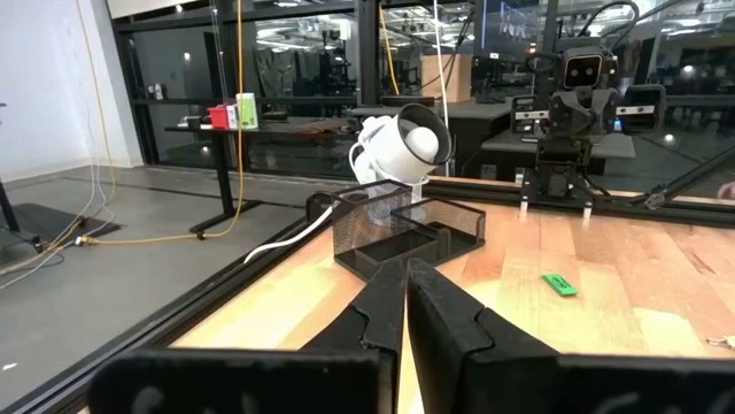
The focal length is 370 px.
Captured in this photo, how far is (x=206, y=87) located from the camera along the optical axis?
3968 mm

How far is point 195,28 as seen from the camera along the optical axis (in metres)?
3.80

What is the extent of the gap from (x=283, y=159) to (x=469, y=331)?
403.6 centimetres

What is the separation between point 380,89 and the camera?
4.086 feet

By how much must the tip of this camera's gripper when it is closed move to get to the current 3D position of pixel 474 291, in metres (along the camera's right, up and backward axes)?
(0.114, -0.077, -0.333)

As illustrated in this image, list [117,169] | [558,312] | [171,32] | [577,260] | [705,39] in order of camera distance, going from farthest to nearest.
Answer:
1. [117,169]
2. [171,32]
3. [705,39]
4. [577,260]
5. [558,312]

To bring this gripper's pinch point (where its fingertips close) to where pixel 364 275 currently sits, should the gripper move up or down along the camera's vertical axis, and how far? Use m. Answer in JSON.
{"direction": "down", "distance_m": 0.061}

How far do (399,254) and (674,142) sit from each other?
367.9 centimetres

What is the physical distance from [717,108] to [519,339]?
408.1 centimetres

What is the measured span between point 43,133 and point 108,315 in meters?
3.02

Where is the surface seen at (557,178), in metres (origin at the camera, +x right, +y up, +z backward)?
(0.342, 0.059, -0.677)

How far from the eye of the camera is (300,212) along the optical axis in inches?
124.85

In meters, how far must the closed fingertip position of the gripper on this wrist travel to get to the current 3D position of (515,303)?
0.35

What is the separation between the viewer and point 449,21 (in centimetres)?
255.9

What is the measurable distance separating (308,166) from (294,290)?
3.54 m

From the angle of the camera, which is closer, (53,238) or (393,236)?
(393,236)

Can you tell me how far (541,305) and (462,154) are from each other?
713 mm

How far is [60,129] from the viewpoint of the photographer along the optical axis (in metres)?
3.81

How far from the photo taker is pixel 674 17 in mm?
2914

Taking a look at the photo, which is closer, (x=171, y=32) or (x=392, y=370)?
(x=392, y=370)

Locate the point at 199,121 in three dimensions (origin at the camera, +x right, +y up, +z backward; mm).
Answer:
(-1147, 599, -2474)

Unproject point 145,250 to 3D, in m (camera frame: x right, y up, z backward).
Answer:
(-1.537, -0.266, -2.516)

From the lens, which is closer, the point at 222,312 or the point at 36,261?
the point at 222,312

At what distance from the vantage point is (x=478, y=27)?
938mm

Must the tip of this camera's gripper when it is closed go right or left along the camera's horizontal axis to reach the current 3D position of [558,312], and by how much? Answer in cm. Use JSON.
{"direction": "right", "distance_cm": 19.3}

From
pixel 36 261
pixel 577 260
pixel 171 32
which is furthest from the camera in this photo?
pixel 171 32

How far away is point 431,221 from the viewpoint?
63.0 centimetres
